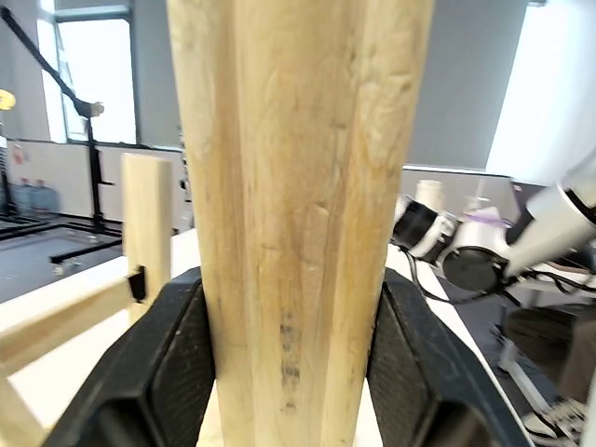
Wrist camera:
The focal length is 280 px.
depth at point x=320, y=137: 0.055 m
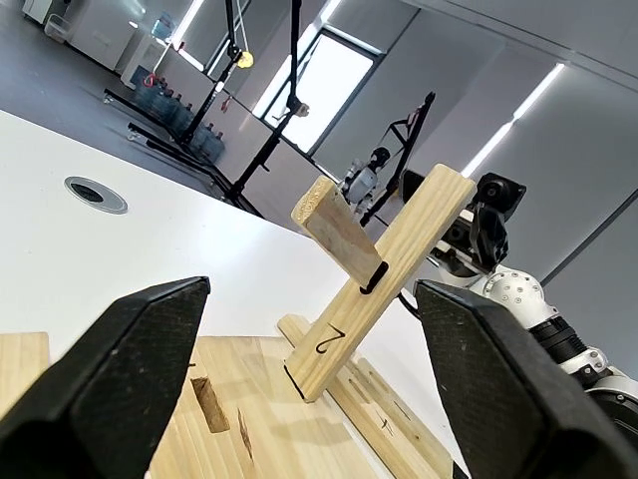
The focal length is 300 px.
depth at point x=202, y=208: 0.493 m
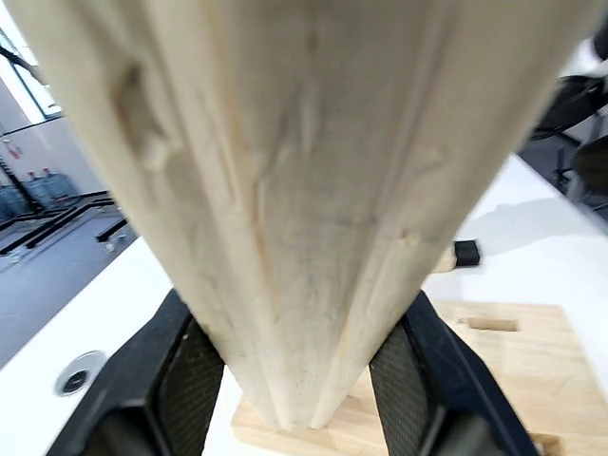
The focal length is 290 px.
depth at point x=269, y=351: 0.070 m
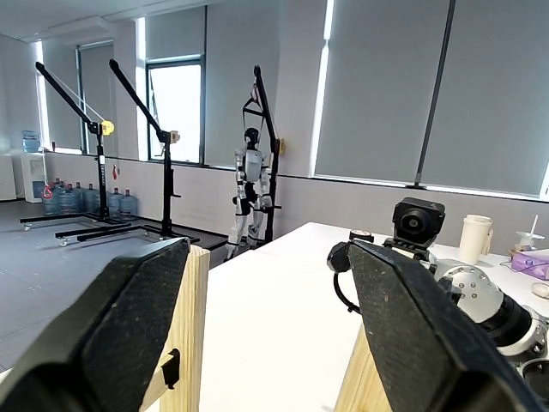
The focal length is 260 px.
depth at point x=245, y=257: 0.856 m
